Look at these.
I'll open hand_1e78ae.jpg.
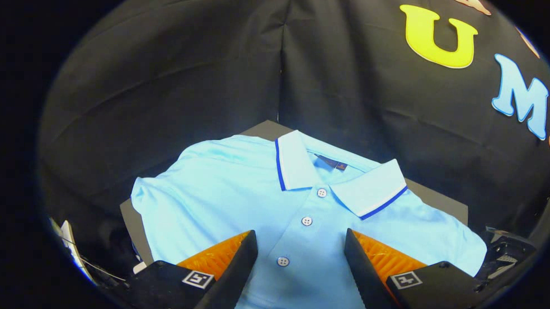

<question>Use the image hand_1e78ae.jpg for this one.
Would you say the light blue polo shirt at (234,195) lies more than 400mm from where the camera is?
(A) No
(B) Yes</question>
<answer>A</answer>
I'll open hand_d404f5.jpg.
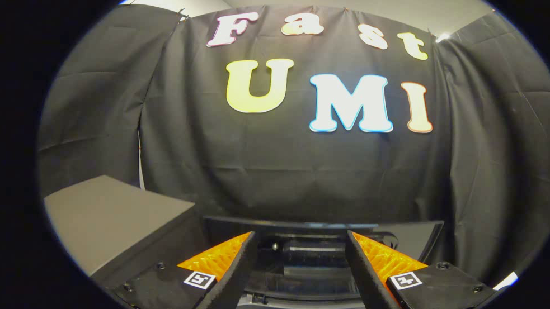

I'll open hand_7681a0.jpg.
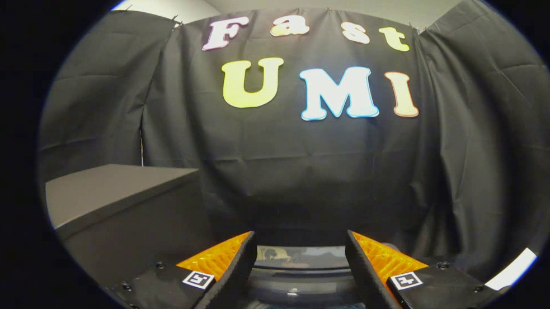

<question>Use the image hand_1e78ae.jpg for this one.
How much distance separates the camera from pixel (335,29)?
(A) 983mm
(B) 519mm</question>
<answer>B</answer>
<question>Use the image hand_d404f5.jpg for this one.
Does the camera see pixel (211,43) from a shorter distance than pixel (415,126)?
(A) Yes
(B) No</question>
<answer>B</answer>
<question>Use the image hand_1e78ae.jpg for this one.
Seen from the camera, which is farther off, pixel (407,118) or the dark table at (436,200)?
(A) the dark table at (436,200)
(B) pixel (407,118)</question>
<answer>B</answer>
